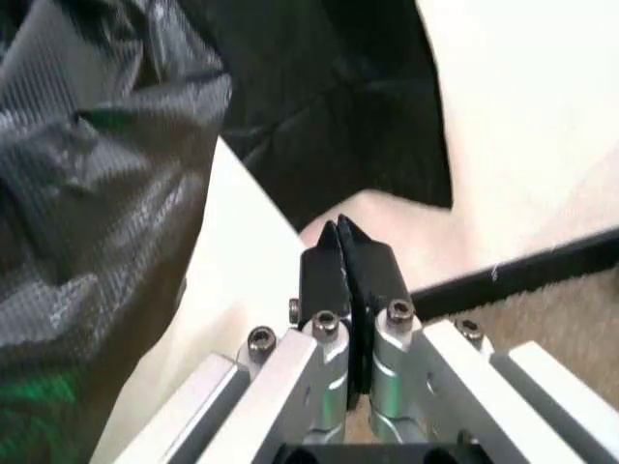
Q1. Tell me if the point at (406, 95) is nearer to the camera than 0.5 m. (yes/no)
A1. yes

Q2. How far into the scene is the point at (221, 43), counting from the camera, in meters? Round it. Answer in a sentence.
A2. From the viewpoint of this photo, the point at (221, 43) is 0.33 m away.

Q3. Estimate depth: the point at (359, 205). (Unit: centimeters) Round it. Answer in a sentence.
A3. The distance from the camera to the point at (359, 205) is 44 cm.

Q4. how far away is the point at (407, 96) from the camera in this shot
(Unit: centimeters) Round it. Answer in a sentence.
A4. The distance between the lens and the point at (407, 96) is 30 cm.

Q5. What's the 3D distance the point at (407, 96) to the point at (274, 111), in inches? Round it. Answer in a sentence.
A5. The actual distance between the point at (407, 96) and the point at (274, 111) is close to 6 in.

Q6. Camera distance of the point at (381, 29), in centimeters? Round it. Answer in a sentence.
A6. The distance from the camera to the point at (381, 29) is 29 cm.

